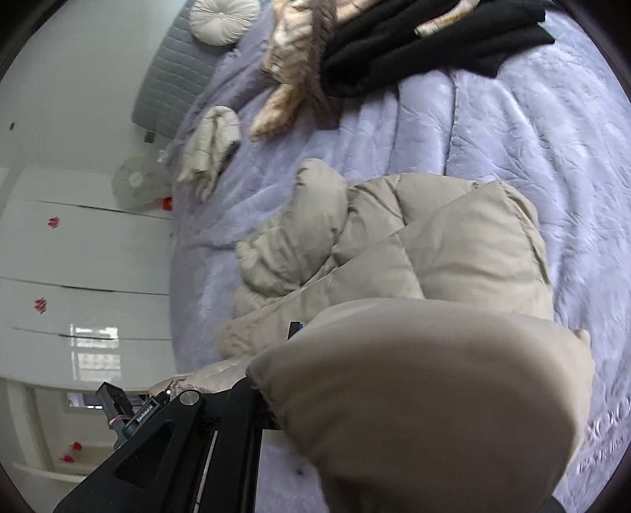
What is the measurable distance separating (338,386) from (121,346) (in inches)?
77.72

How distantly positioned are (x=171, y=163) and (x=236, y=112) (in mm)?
751

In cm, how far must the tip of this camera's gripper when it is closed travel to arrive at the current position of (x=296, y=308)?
16.5

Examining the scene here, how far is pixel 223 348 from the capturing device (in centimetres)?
46.1

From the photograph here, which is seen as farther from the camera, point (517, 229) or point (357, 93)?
point (357, 93)

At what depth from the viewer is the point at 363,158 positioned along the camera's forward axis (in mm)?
286

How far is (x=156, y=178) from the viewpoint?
1.627 m

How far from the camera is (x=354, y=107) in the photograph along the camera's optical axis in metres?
0.303

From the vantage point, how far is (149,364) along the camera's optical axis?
1.435 m

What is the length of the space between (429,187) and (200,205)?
871 millimetres

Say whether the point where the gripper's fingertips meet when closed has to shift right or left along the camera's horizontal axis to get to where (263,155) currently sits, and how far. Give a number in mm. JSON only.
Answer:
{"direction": "left", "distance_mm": 111}

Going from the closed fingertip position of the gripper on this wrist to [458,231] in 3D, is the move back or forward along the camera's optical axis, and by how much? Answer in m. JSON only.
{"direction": "forward", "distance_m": 0.027}

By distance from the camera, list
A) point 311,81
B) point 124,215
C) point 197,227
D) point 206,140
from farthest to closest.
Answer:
point 124,215, point 197,227, point 206,140, point 311,81

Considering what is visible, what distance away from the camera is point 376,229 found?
229 mm

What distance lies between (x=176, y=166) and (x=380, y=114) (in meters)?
1.289

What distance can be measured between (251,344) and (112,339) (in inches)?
66.78

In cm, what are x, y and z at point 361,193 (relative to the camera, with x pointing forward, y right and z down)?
(24.4, 5.3, -7.9)

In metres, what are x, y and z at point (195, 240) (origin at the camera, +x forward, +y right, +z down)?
(0.832, -0.434, -0.105)

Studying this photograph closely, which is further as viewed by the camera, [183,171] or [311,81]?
[183,171]

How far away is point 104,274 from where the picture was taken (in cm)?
137.9

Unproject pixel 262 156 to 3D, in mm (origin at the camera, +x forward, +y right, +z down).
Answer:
(508, -113, -258)

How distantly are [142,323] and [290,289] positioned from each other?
5.803ft

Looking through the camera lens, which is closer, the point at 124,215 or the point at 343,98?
the point at 343,98

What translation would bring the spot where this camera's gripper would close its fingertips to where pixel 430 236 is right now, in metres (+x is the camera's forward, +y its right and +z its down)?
(0.044, 0.092, -0.062)

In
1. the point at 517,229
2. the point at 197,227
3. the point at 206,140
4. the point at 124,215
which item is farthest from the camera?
the point at 124,215

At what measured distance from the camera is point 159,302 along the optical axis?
1661mm

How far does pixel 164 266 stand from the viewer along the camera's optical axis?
1.779 metres
